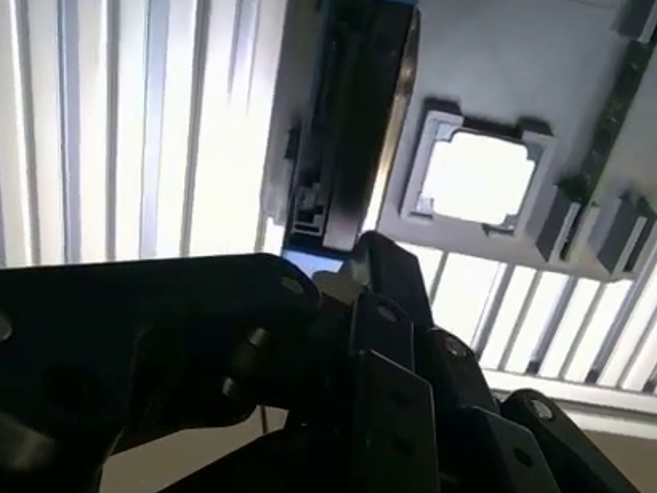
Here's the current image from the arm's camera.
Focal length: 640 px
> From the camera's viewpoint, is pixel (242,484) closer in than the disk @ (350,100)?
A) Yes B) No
A)
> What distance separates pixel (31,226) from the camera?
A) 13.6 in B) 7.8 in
A)
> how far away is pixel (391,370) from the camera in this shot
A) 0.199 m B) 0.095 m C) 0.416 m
B)
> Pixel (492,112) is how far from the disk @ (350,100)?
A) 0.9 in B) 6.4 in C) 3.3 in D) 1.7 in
B)
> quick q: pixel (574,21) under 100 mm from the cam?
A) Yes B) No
B)
